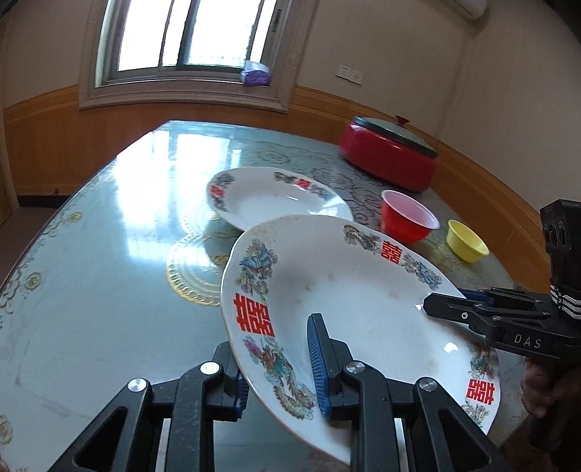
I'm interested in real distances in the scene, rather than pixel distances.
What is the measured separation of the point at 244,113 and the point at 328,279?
4.565 ft

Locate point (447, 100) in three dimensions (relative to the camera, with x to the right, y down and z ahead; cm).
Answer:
(115.8, -103.4, 131.2)

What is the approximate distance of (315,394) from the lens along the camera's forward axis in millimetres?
84

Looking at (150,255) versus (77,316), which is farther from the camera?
(150,255)

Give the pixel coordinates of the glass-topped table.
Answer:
[105,266]

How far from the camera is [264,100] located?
4.161 ft

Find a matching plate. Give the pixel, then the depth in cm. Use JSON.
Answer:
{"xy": [274, 196], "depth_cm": 37.9}

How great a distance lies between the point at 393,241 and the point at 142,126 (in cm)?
159.3

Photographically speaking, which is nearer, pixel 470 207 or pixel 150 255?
pixel 150 255

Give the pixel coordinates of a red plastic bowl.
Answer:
(410, 217)

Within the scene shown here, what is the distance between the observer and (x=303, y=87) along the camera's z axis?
1.25 metres

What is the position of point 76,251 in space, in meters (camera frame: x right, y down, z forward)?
(-0.253, 0.012, 0.204)

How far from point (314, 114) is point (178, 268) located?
1.39 metres

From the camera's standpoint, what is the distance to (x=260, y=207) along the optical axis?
1.135 feet

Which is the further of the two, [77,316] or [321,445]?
[77,316]

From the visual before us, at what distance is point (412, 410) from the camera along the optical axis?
2.29 inches

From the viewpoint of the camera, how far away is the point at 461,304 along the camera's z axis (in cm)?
14.7

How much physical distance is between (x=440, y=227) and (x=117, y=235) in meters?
0.65

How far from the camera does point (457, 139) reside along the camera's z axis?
131.4 centimetres

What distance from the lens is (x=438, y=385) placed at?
0.195ft

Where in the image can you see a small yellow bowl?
[466,240]

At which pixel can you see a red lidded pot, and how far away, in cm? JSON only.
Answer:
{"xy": [388, 155], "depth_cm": 60.9}
